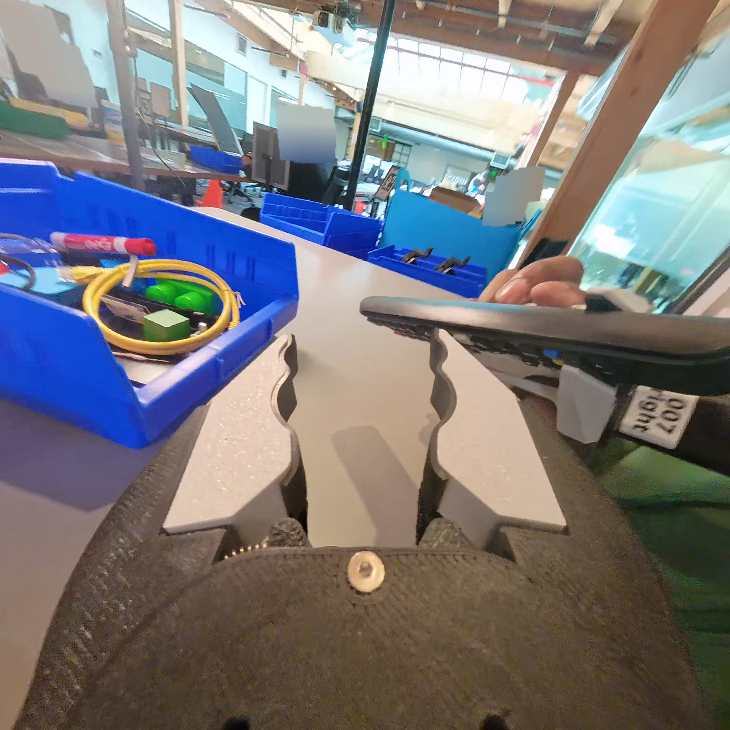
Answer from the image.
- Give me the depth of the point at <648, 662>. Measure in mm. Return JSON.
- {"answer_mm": 44}
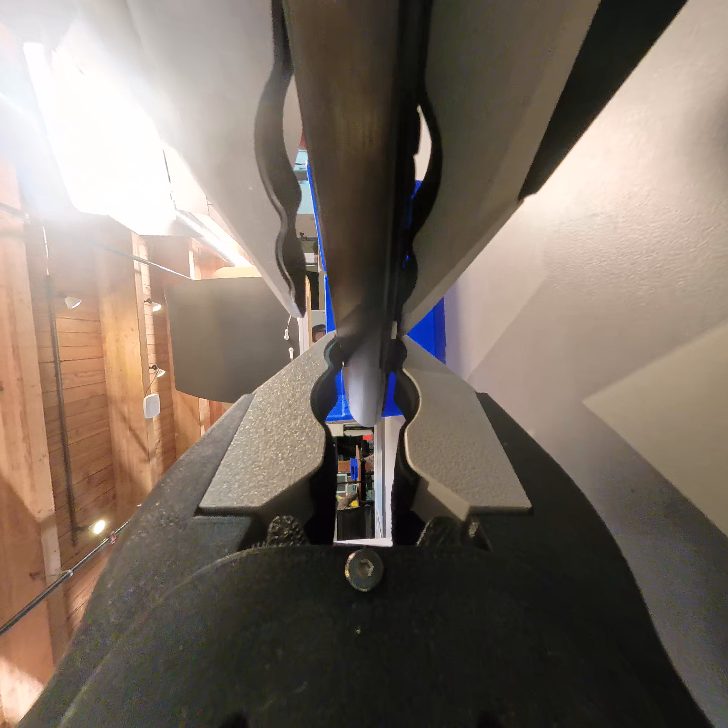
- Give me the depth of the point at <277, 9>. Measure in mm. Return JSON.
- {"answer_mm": 49}
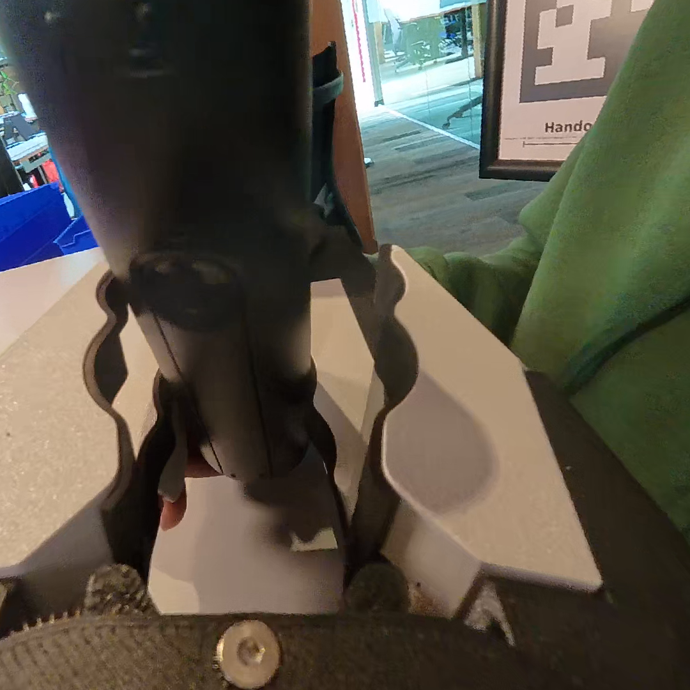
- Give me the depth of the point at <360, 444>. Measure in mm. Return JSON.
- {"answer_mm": 141}
